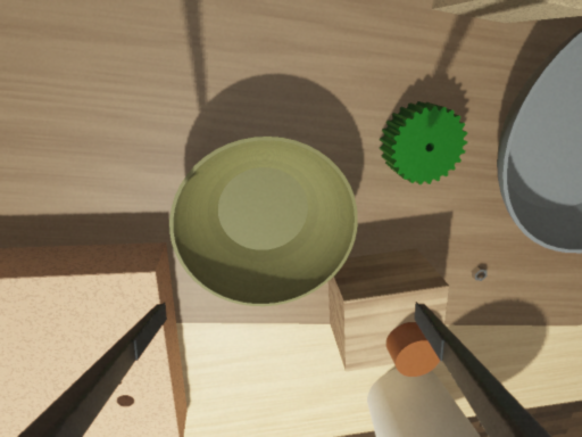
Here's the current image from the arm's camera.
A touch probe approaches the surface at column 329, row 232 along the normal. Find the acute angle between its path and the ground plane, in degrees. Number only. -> 43
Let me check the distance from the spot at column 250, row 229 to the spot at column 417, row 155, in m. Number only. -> 0.112
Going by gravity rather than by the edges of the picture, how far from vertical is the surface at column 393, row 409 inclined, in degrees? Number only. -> 4
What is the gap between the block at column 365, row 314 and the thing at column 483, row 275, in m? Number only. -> 0.046
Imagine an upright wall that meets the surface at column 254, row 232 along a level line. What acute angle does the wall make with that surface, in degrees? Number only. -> 90
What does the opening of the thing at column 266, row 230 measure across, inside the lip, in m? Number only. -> 0.102
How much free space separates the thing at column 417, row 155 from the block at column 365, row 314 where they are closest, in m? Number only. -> 0.058
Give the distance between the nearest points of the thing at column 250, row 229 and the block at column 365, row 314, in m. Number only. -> 0.010
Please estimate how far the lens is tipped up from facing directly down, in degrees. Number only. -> 26
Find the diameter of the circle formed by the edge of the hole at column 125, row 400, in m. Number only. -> 0.012
